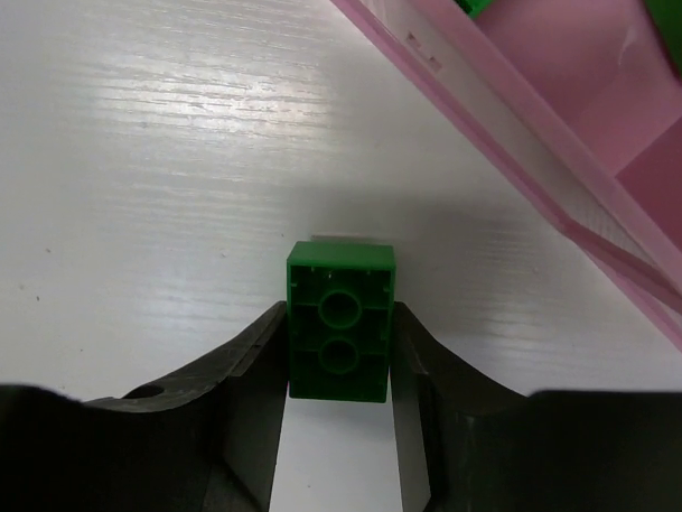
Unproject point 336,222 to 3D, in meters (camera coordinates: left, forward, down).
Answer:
(0.001, 0.149, -0.011)

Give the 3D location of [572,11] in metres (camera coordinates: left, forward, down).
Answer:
(-0.066, 0.122, -0.070)

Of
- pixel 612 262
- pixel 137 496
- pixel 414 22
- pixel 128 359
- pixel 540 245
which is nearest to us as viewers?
pixel 137 496

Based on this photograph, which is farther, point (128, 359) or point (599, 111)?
point (128, 359)

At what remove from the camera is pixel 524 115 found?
66 mm

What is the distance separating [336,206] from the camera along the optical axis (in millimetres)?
147

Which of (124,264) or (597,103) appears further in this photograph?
(124,264)

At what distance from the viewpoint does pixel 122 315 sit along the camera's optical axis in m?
0.164

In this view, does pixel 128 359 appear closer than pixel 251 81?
No

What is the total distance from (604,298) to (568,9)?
95mm

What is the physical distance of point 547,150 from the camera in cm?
7.5

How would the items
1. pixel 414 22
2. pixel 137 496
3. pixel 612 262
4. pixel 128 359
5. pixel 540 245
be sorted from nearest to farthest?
pixel 137 496, pixel 414 22, pixel 612 262, pixel 540 245, pixel 128 359

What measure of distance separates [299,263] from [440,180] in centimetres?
5.4

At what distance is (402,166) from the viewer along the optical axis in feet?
0.466

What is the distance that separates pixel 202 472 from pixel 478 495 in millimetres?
39

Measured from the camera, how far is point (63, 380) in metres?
0.174

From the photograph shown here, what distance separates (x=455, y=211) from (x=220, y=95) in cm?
8.4

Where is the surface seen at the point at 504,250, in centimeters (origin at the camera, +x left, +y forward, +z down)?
(-5.6, 14.9, -0.2)

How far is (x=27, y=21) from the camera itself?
13.4 cm

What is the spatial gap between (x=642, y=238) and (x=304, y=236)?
102mm

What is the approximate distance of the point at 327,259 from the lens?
0.129 m

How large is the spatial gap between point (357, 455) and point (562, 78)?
155mm

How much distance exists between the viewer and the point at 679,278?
0.072 metres
